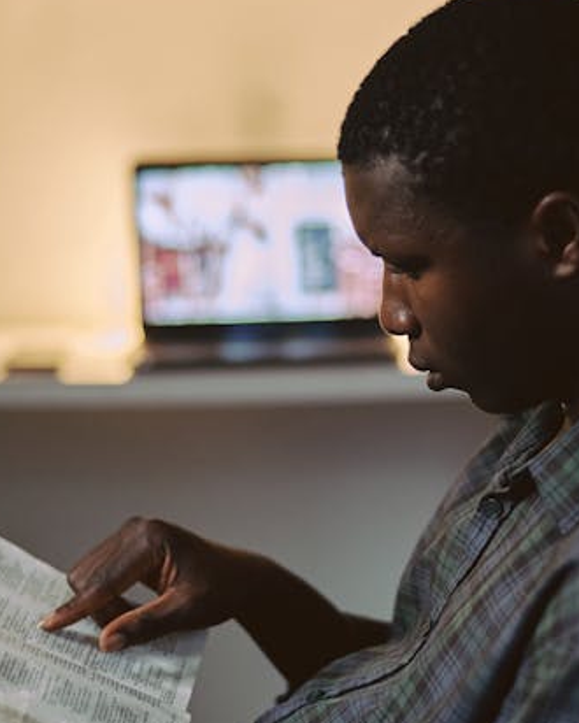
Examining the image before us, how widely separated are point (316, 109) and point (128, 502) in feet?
2.19

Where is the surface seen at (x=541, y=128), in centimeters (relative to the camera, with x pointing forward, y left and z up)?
(83, -15, 14)

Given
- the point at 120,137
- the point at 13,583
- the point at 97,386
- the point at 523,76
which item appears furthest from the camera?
the point at 120,137

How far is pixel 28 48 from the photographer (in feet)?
6.76

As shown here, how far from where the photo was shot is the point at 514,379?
91 cm

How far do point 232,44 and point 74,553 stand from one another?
2.68 feet

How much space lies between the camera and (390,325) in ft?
3.16

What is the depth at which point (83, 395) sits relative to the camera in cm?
177

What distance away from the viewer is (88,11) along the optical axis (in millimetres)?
2050

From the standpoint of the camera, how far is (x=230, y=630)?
2196 millimetres

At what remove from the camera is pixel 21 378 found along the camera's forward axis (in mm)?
1794

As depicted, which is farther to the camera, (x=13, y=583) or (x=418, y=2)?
(x=418, y=2)

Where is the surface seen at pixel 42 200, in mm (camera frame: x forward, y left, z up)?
(2105, 373, 243)

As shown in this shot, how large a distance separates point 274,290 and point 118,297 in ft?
1.00

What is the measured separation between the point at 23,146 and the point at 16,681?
127cm

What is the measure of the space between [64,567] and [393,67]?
1436 mm

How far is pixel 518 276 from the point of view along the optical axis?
86 cm

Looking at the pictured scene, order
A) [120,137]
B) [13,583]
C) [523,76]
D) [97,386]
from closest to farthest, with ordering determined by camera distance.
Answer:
[523,76]
[13,583]
[97,386]
[120,137]

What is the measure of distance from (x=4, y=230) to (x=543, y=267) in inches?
55.3

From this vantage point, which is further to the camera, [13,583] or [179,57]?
[179,57]

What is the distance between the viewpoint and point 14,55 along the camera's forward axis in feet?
6.77

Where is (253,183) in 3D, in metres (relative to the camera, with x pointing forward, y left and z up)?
(1.95, 0.05, 0.25)
